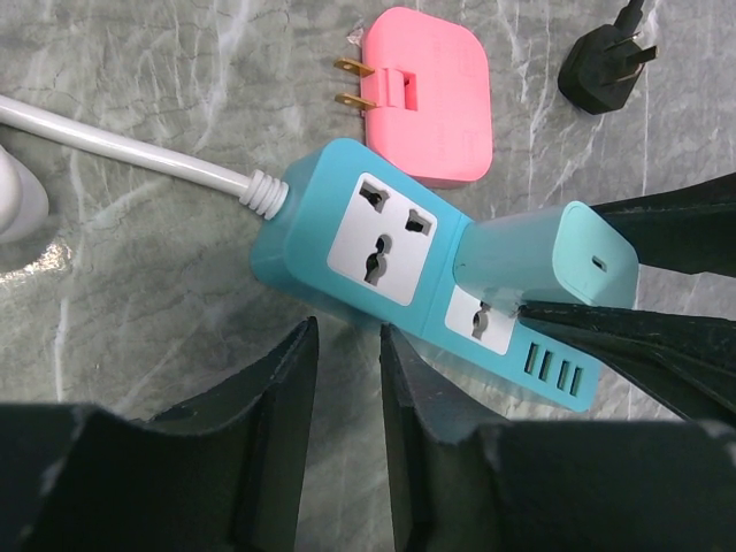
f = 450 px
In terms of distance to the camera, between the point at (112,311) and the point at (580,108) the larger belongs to the point at (580,108).
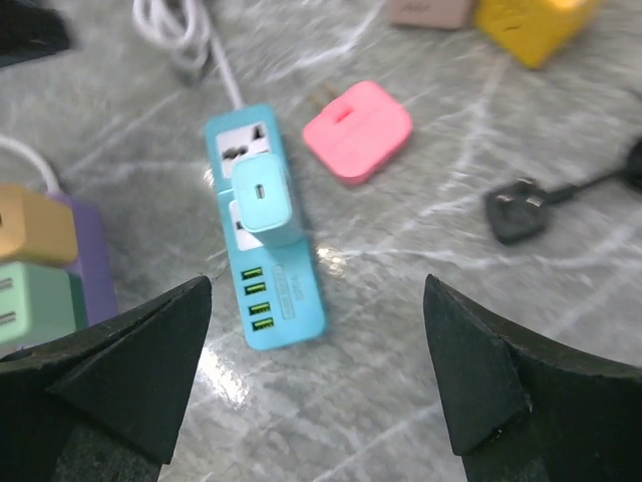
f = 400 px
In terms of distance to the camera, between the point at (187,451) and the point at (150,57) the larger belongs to the point at (150,57).
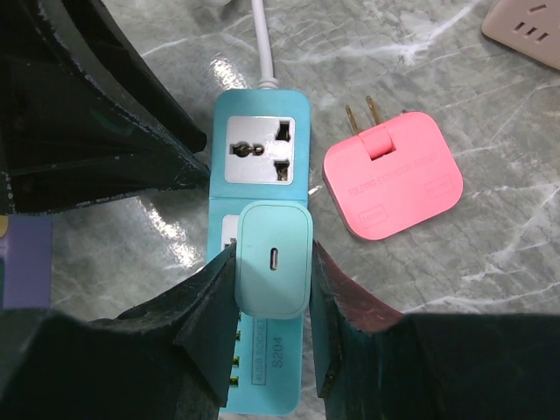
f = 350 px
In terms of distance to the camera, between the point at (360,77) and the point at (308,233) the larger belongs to the point at (360,77).
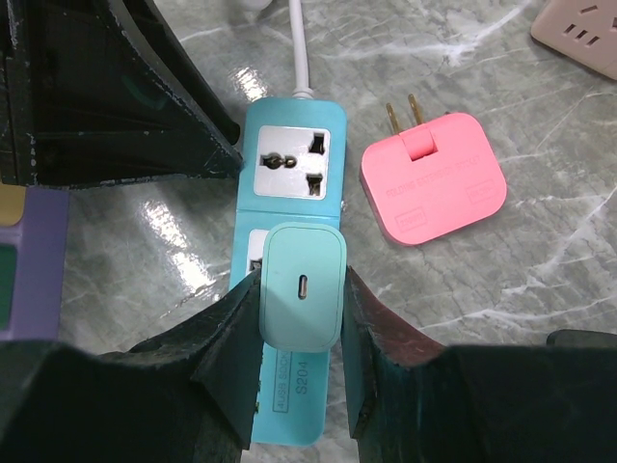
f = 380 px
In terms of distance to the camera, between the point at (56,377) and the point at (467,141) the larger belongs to the point at (467,141).
